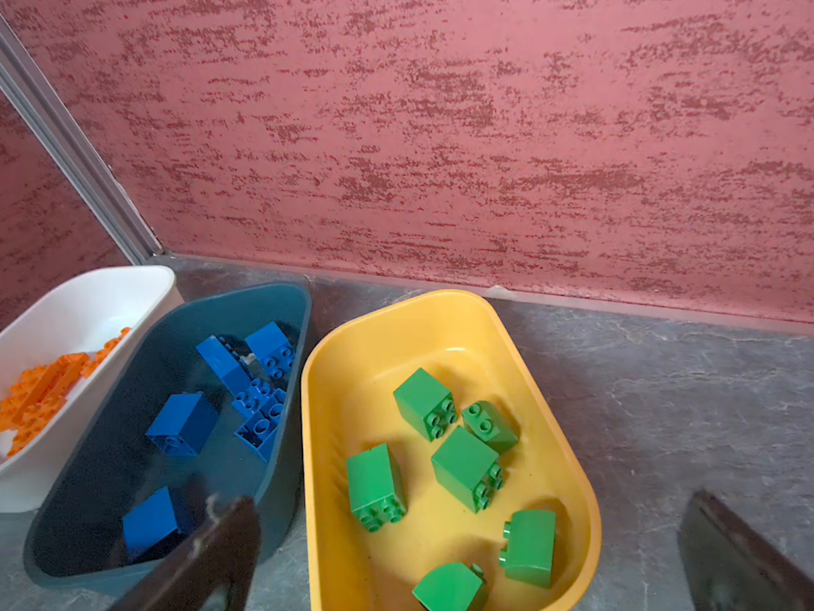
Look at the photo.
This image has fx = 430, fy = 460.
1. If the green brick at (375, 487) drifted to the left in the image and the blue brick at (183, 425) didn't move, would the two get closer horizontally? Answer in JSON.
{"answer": "yes"}
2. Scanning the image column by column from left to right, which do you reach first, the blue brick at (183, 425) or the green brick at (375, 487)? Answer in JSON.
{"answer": "the blue brick"}
